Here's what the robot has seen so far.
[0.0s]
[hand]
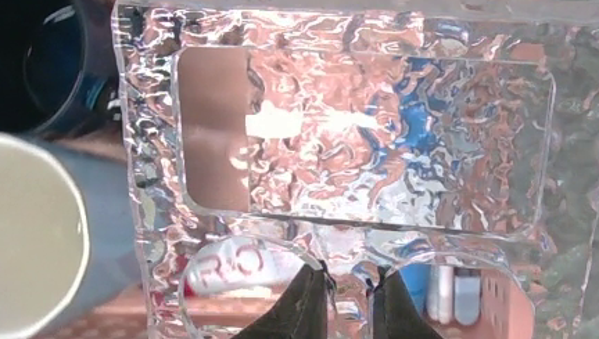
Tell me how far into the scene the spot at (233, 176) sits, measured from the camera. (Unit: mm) 132 millimetres.
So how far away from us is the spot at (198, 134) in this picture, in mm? 131 millimetres.
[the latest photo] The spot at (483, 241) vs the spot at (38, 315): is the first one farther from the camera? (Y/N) N.
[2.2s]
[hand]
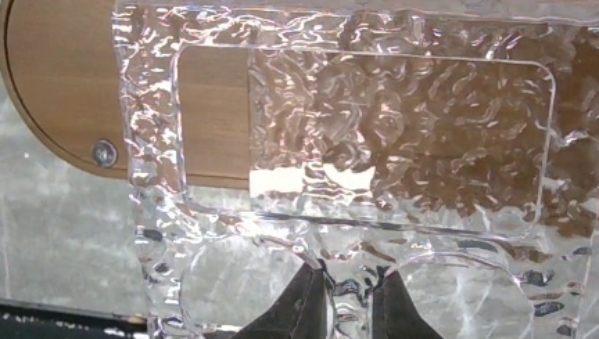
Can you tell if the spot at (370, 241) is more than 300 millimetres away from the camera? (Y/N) N.
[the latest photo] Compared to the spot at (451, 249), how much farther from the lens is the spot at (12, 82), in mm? 150 millimetres.
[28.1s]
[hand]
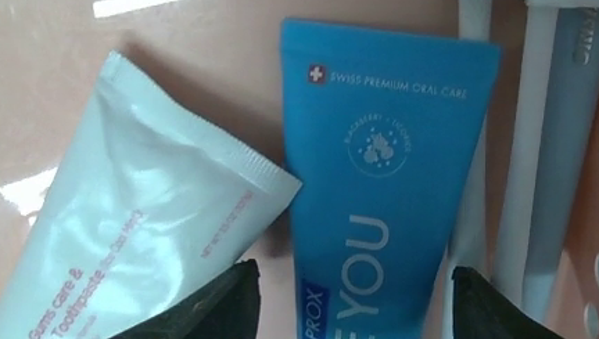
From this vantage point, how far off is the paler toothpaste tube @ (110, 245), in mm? 142 millimetres.
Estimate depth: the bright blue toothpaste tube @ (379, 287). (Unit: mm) 133 millimetres.
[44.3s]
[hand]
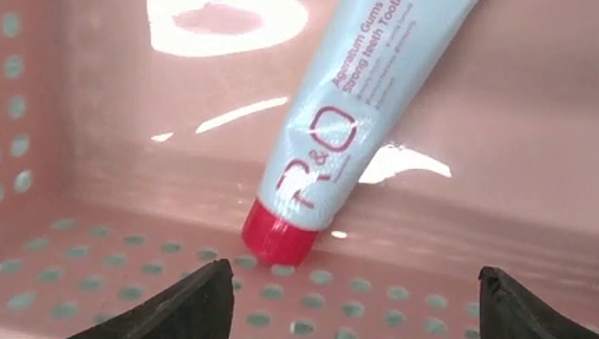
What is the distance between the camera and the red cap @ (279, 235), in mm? 219 millimetres.
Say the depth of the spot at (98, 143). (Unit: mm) 255 millimetres.
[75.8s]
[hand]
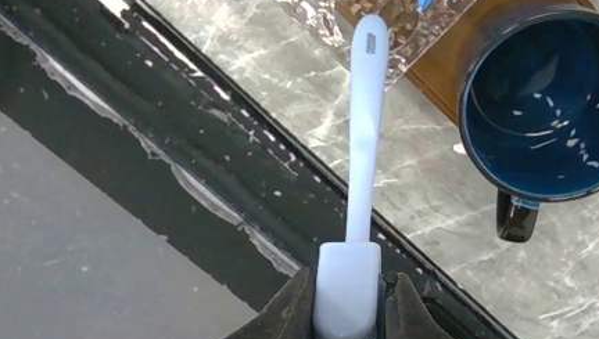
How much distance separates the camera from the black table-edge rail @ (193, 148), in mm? 421 millimetres.
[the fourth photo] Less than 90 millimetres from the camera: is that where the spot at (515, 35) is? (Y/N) N.
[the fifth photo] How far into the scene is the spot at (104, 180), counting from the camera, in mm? 437 millimetres.
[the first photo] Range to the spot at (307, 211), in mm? 131 millimetres.
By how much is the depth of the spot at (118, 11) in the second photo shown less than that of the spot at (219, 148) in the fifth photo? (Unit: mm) 290 millimetres.
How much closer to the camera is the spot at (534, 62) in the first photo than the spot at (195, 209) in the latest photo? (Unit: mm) 322 millimetres.
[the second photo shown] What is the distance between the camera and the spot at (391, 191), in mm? 125 millimetres.
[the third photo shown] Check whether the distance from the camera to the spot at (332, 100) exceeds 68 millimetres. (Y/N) Y.
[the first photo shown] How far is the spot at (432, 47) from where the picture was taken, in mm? 116 millimetres.
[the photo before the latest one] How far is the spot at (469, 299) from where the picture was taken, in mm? 223 millimetres.
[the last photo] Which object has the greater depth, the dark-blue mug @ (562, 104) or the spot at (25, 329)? The spot at (25, 329).
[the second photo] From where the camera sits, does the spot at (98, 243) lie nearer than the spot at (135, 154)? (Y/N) N.
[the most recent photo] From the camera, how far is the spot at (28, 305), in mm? 492 millimetres.
